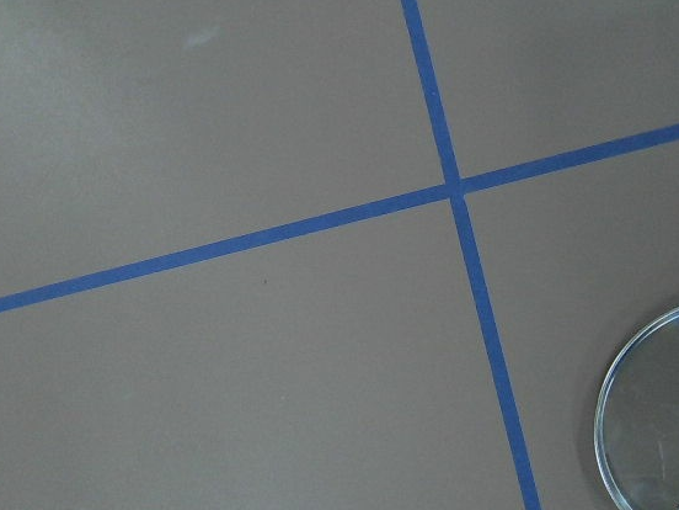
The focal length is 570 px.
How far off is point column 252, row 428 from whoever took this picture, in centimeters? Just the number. 39.8
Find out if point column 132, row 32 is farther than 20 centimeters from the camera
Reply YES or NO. YES
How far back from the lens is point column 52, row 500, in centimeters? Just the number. 41.6
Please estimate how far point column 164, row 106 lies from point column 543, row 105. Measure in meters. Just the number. 0.259
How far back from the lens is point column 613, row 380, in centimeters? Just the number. 36.6
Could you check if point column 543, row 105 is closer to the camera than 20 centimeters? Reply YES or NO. NO
